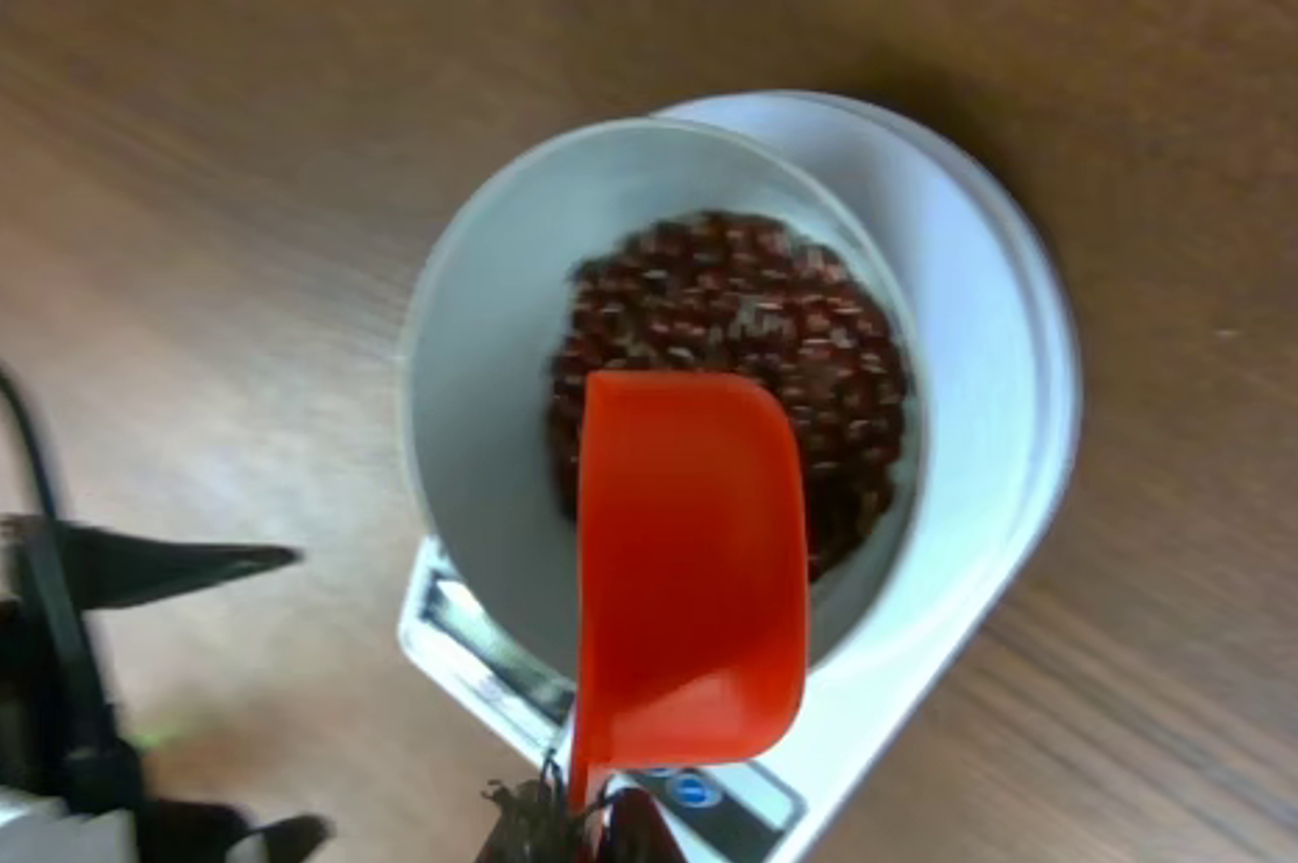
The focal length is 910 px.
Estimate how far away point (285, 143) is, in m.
0.330
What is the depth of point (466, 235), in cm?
19.6
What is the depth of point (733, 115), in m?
0.206
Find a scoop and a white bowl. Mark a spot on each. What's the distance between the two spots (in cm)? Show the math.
Scoop: at (694, 541), depth ≈ 9.0 cm
White bowl: at (633, 171), depth ≈ 19.2 cm
Offset in the image plane ≈ 7.4 cm
Depth offset = 19.2 - 9.0 = 10.2 cm
Straight-line distance = √(offset in the image plane² + depth offset²) = √(7.4² + 10.2²) = 12.6 cm
